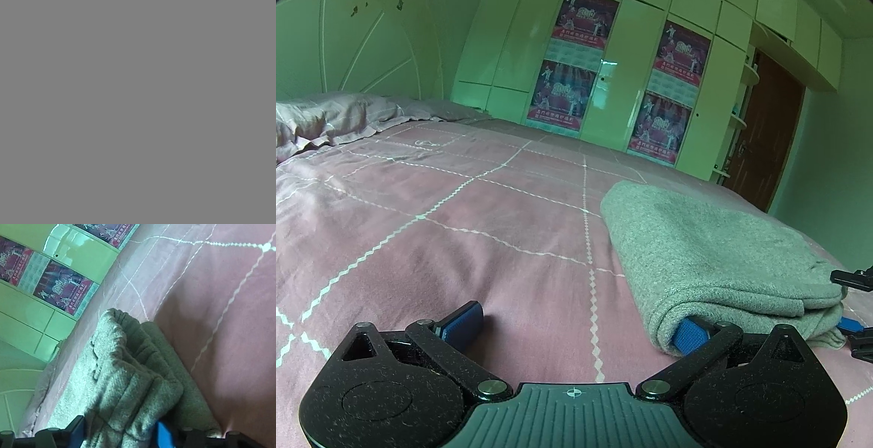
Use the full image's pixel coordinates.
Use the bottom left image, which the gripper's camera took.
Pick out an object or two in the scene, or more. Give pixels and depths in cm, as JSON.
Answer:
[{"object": "pants", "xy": [125, 387], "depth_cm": 12.8}]

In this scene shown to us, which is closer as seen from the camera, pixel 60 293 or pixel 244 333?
pixel 244 333

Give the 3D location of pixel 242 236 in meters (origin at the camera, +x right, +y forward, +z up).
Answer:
(0.116, 0.203, 0.115)

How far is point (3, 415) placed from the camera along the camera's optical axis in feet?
4.10

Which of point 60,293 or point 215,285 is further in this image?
point 60,293

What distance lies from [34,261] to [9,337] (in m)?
0.84

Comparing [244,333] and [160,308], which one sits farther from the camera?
[160,308]

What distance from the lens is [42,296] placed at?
1.89 m

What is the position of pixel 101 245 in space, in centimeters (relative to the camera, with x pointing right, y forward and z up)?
(-30.6, 180.3, 82.2)

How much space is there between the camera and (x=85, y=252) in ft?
5.92

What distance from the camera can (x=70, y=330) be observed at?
2.08 meters

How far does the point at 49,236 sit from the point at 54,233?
51mm

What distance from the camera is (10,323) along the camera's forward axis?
1.93 meters

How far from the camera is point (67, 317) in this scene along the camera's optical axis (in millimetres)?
2019

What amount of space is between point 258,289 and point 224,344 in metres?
0.05

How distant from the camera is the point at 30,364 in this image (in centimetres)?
193.7

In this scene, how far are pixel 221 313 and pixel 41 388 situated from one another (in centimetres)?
131.5

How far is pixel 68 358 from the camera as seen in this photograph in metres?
0.94
